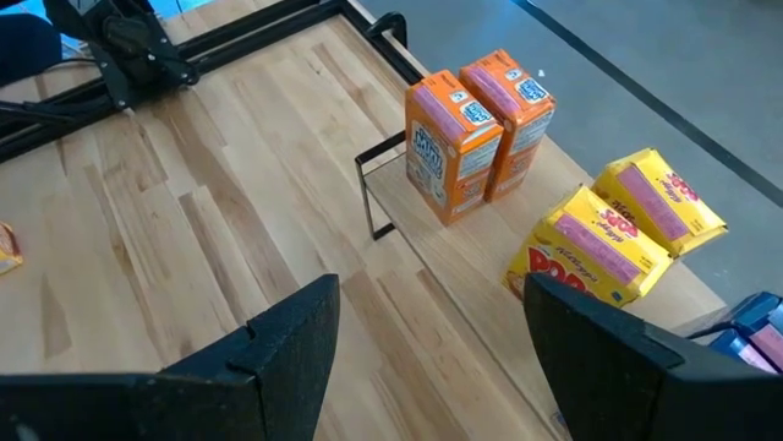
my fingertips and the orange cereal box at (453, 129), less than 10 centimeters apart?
no

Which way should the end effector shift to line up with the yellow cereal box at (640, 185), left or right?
right

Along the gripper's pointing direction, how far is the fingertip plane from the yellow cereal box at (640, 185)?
0.156 meters

